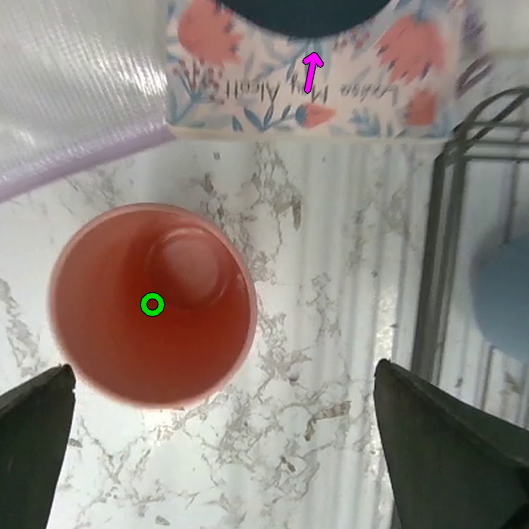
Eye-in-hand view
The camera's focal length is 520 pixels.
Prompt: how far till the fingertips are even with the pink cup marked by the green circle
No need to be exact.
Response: It's 5 inches.

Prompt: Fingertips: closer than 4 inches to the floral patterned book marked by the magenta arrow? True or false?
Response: False.

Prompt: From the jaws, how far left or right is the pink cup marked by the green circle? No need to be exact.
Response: Roughly 2 inches left for the pink cup marked by the green circle.

